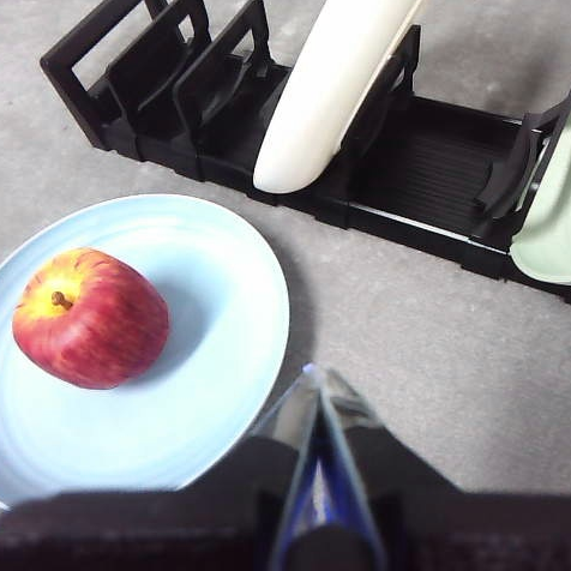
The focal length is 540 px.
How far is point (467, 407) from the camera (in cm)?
28.5
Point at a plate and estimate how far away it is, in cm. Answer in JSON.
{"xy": [190, 403], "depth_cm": 29.9}
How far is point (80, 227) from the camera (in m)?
0.356
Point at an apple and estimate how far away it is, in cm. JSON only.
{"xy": [91, 318], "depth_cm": 26.1}
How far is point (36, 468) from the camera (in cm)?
28.9
